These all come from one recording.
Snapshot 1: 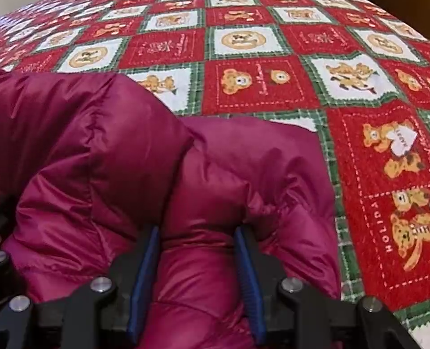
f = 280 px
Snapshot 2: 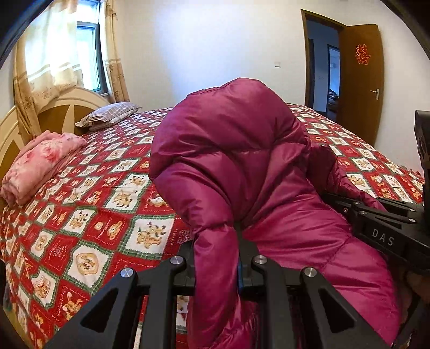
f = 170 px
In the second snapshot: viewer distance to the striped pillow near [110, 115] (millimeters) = 1044
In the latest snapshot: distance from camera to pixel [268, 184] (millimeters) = 127
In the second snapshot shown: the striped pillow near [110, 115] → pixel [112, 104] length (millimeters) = 227
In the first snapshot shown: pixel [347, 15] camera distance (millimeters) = 346
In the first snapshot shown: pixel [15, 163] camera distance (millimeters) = 110
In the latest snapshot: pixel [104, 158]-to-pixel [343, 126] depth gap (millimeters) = 1507
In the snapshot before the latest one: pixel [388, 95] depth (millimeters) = 195
